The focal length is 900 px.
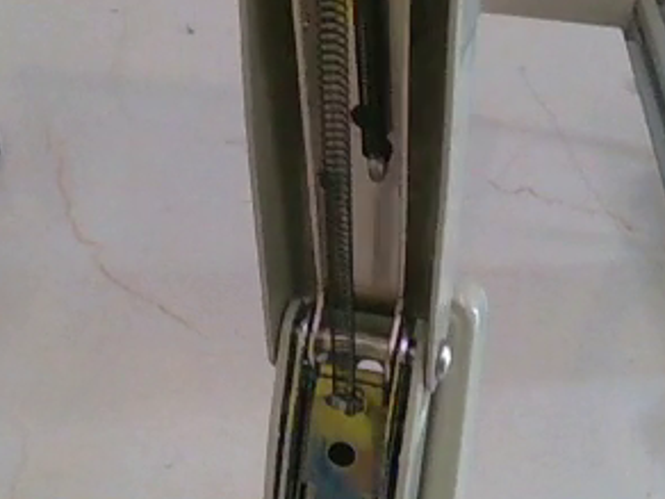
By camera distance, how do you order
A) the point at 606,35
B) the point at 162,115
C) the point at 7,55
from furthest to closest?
the point at 606,35 > the point at 7,55 > the point at 162,115

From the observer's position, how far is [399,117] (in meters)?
0.09

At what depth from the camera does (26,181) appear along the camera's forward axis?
44.4cm

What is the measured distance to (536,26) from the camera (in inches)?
23.51

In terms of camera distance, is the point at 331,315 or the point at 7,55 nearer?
the point at 331,315

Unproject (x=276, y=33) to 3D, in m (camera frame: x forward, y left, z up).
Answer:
(0.089, 0.006, 0.022)

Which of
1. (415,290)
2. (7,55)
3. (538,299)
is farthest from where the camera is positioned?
(7,55)

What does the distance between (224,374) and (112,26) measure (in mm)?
293

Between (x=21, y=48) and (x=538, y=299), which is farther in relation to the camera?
(x=21, y=48)

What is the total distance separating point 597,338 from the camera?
0.39 metres

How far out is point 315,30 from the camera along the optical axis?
0.282ft

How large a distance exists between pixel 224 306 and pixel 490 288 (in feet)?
0.40

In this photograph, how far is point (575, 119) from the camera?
20.34 inches

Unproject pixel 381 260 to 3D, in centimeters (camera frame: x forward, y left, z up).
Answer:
(10.4, -0.6, -0.1)

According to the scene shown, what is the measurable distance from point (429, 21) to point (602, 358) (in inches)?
12.80

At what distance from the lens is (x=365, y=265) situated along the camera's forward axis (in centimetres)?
10.5

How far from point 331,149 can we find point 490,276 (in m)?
0.33

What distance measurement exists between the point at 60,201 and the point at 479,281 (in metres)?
0.20

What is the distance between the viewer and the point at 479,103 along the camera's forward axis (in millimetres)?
523

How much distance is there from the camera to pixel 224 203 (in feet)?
1.45

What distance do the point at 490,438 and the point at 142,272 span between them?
6.61 inches

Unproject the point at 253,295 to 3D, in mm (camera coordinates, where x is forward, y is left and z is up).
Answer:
(398, 35, -20)

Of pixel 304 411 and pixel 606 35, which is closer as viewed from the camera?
pixel 304 411
